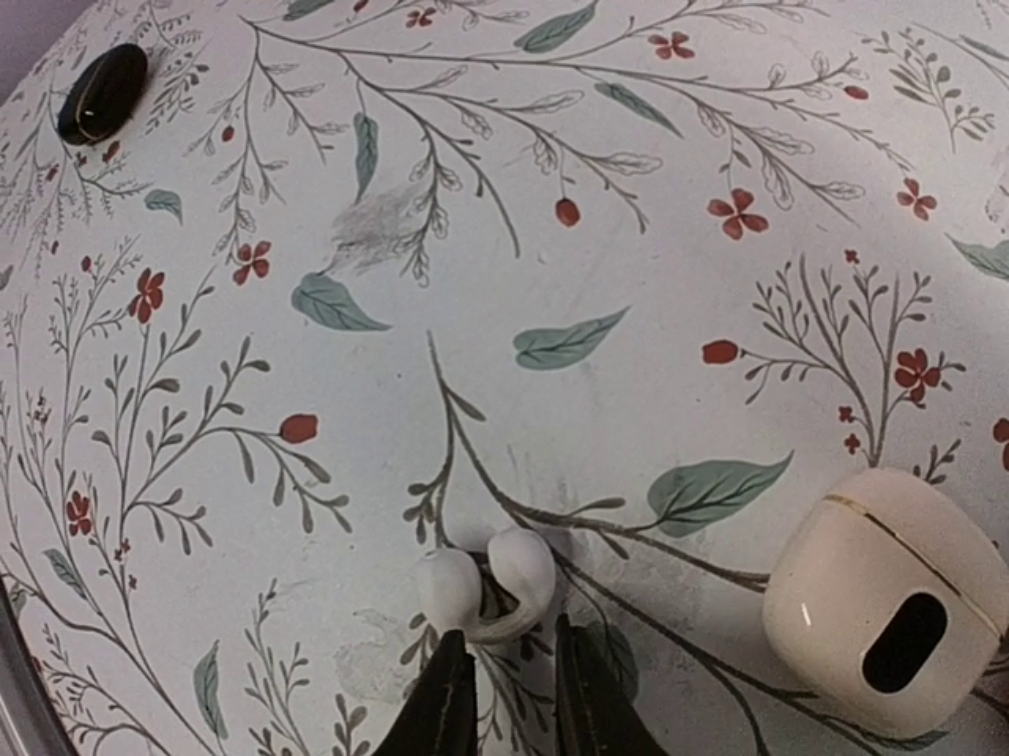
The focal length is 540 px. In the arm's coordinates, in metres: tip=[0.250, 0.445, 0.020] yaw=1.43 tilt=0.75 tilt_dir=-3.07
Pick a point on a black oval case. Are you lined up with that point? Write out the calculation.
Black oval case: pixel (103, 92)
Going straight down, the gripper lands at: (523, 639)
Offset right in the image ≈ -0.180 m
Offset up in the image ≈ 0.198 m
Image right, in the arm's axes = (cos(yaw), sin(yaw)) = (cos(1.43), sin(1.43)) = (0.140, 0.990)
Image up, in the arm's axes = (-sin(yaw), cos(yaw)) = (-0.990, 0.140)
Move = offset right × image right + offset up × image up = -0.180 × (0.140, 0.990) + 0.198 × (-0.990, 0.140) = (-0.221, -0.150) m
Target = tip + move = (0.250, 0.445) + (-0.221, -0.150) = (0.029, 0.295) m
Length of the move = √((-0.221)² + (-0.150)²) = 0.267 m
Lined up (within 0.02 m)? 0.267 ≥ 0.02, so no
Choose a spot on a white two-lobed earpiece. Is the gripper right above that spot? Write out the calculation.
White two-lobed earpiece: pixel (486, 583)
Going straight down, the gripper lands at: (523, 639)
Offset right in the image ≈ -0.008 m
Offset up in the image ≈ 0.013 m
Image right, in the arm's axes = (cos(yaw), sin(yaw)) = (cos(1.43), sin(1.43)) = (0.140, 0.990)
Image up, in the arm's axes = (-sin(yaw), cos(yaw)) = (-0.990, 0.140)
Move = offset right × image right + offset up × image up = -0.008 × (0.140, 0.990) + 0.013 × (-0.990, 0.140) = (-0.014, -0.006) m
Target = tip + move = (0.250, 0.445) + (-0.014, -0.006) = (0.236, 0.439) m
Length of the move = √((-0.014)² + (-0.006)²) = 0.015 m
Lined up (within 0.02 m)? 0.015 < 0.02, so yes
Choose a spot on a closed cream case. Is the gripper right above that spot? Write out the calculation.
Closed cream case: pixel (891, 607)
Going straight down, the gripper lands at: (523, 639)
Offset right in the image ≈ 0.069 m
Offset up in the image ≈ 0.005 m
Image right, in the arm's axes = (cos(yaw), sin(yaw)) = (cos(1.43), sin(1.43)) = (0.140, 0.990)
Image up, in the arm's axes = (-sin(yaw), cos(yaw)) = (-0.990, 0.140)
Move = offset right × image right + offset up × image up = 0.069 × (0.140, 0.990) + 0.005 × (-0.990, 0.140) = (0.005, 0.069) m
Target = tip + move = (0.250, 0.445) + (0.005, 0.069) = (0.255, 0.514) m
Length of the move = √(0.005² + 0.069²) = 0.069 m
Lined up (within 0.02 m)? 0.069 ≥ 0.02, so no
